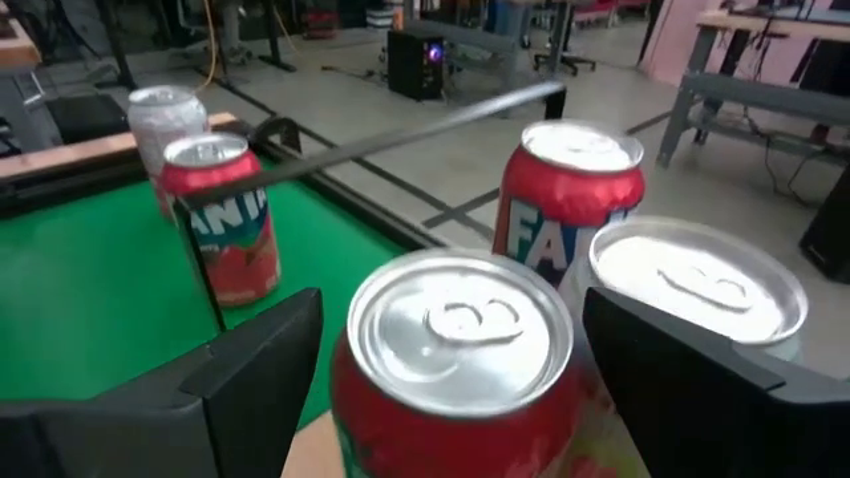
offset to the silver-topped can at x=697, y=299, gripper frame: right: 0.061 meters / up: 0.001 meters / forward: 0.002 meters
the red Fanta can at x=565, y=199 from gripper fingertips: 0.093 meters
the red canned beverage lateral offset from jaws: left: 0.003 meters
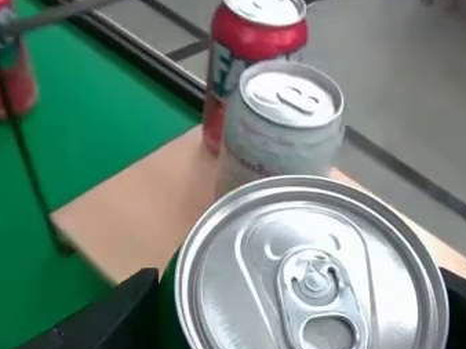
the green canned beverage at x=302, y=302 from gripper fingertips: 0.025 meters
